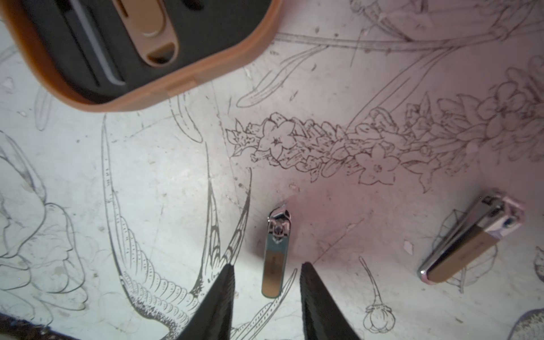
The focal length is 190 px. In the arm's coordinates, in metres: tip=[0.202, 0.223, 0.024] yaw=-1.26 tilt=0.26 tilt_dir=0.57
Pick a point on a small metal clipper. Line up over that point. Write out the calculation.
Small metal clipper: at (275, 253)
Spot straight below the gripper: (270, 260)
Gap right in the picture: about 0.002 m
Gap up in the picture: about 0.004 m
Picture right, in the arm's axes = (cos(yaw), sin(yaw)) = (cos(-1.26), sin(-1.26)) = (0.306, -0.952)
Picture up, in the arm's axes = (-sin(yaw), cos(yaw)) = (0.952, 0.306)
Move = gap right * picture right + gap up * picture up = 0.002 * (0.306, -0.952) + 0.004 * (0.952, 0.306) = (0.004, -0.001) m
New position = tip + move = (0.202, 0.223) + (0.004, -0.001) = (0.206, 0.222) m
Length of the move = sqrt(0.004^2 + (-0.001)^2) = 0.004 m
Lined up before the move (within 0.02 m)? 0.004 < 0.02, so yes
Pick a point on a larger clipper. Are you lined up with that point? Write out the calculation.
Larger clipper: at (467, 241)
Spot straight below the gripper: (270, 260)
Gap right in the picture: about 0.097 m
Gap up in the picture: about 0.017 m
Picture right, in the arm's axes = (cos(yaw), sin(yaw)) = (cos(-1.26), sin(-1.26)) = (0.306, -0.952)
Picture up, in the arm's axes = (-sin(yaw), cos(yaw)) = (0.952, 0.306)
Move = gap right * picture right + gap up * picture up = 0.097 * (0.306, -0.952) + 0.017 * (0.952, 0.306) = (0.046, -0.087) m
New position = tip + move = (0.202, 0.223) + (0.046, -0.087) = (0.248, 0.136) m
Length of the move = sqrt(0.046^2 + (-0.087)^2) = 0.098 m
Lined up (within 0.02 m)? 0.098 >= 0.02, so no
